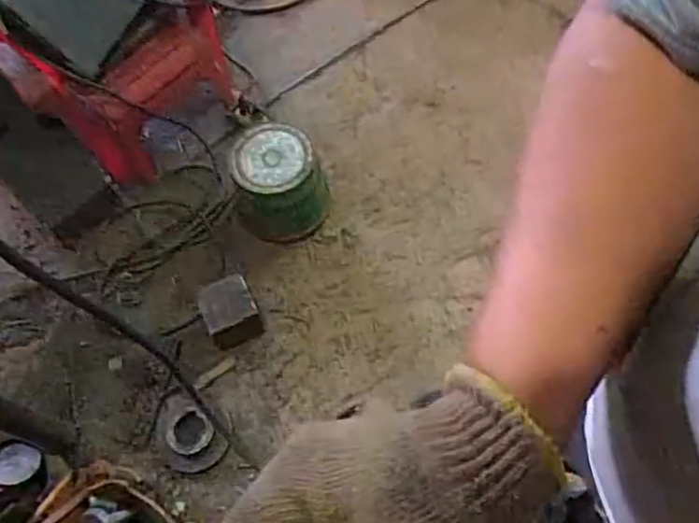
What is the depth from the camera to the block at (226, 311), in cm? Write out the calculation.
Edge pixels: (216, 281), (243, 343)
True span across the view: about 13.1 cm
Span in pixels = sqrt((243 - 216)^2 + (343 - 281)^2) = 68 px
Focal length: about 650 px
Depth = focal length * true span / span in pixels = 650 * 13.1 / 68 = 125.2 cm
